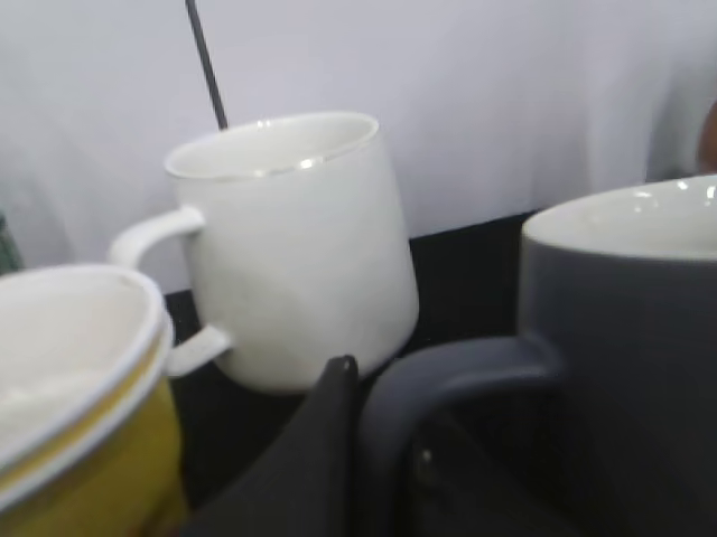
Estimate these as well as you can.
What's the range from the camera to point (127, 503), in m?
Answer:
0.091 meters.
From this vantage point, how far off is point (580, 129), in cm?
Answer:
That's 31.0 centimeters.
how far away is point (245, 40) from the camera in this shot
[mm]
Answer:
Somewhere near 259 millimeters.
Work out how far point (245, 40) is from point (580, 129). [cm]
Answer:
I'd say 18.6 centimeters.
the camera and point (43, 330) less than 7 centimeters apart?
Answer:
No.
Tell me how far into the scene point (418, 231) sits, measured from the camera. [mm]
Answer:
It's about 310 millimeters away.
